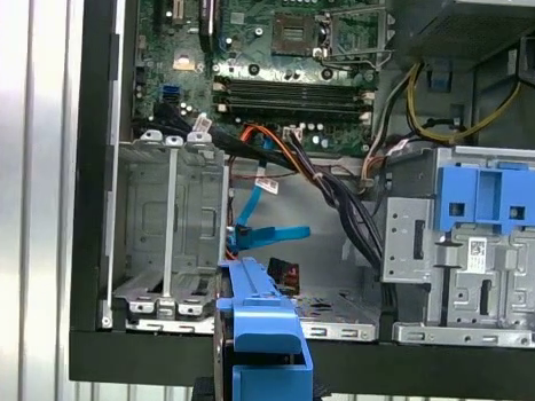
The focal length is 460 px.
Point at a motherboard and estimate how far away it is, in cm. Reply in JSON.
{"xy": [264, 33], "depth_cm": 46.2}
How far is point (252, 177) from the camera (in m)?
0.411
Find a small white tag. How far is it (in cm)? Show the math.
Position in the image: (477, 243)
Edge pixels: (475, 273), (477, 237)
Size in pixels = √((477 − 475)² + (273 − 237)²) = 36 px
Physical size ≈ 2.5 cm
Distance from the camera = focal length × physical size ÷ size in pixels = 460 × 2.5 ÷ 36 = 31.9 cm
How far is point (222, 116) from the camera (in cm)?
46.1
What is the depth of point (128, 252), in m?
0.478
